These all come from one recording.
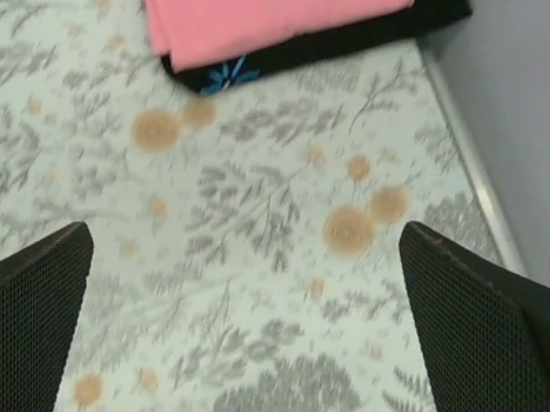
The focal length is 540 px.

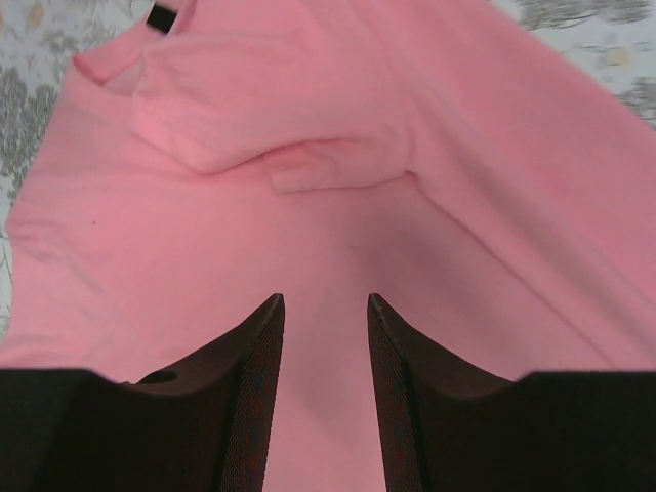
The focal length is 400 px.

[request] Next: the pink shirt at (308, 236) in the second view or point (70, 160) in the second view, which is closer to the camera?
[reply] pink shirt at (308, 236) in the second view
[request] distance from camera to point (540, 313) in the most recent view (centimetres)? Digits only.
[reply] 21.2
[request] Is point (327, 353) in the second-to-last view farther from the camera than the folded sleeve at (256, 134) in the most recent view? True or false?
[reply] True
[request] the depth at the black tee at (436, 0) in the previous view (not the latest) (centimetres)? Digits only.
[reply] 45.5
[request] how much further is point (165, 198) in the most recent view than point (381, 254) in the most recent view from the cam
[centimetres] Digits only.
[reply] 3.6
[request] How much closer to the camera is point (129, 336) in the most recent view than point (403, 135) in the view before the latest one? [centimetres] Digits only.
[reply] 18.9
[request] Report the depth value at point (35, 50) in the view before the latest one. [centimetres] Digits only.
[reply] 46.2
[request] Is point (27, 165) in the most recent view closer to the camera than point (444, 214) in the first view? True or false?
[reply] True
